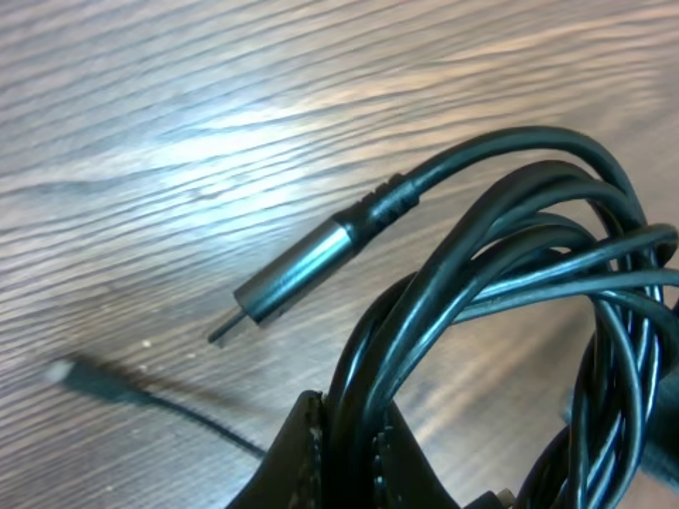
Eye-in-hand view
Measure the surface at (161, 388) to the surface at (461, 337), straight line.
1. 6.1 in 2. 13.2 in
1
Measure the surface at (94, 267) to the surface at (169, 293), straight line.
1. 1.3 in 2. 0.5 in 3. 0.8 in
1
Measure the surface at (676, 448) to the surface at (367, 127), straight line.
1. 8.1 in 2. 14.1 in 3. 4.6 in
1
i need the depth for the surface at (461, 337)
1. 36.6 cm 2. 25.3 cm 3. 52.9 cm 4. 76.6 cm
2
